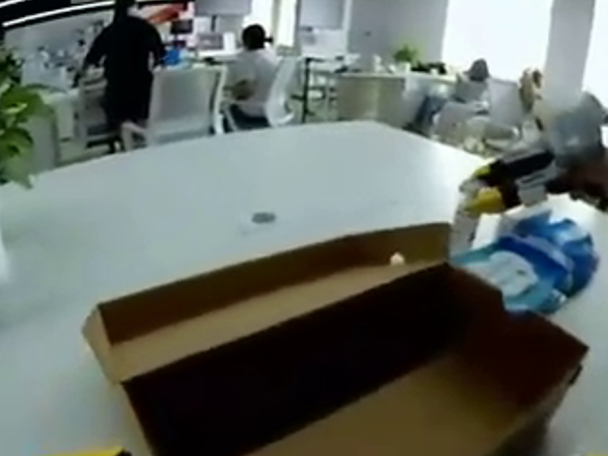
Figure out whether the surface at (603, 166) or the surface at (228, 39) is nearer the camera. Tell me briefly.
Answer: the surface at (603, 166)
Of the surface at (428, 241) and the surface at (485, 368), which has the smaller depth? Tell me briefly.
Answer: The surface at (485, 368).
From this vantage point, how far off is the surface at (508, 187)? Tell me briefly.
Answer: The camera is 42.2cm from the surface at (508, 187).
What is the distance between the camera and the surface at (299, 18)? Tell me briefly.
Answer: About 329.9cm.
Tell me the distance between the camera and the surface at (87, 97). Tell me briefly.
Answer: Estimated at 257.7cm.
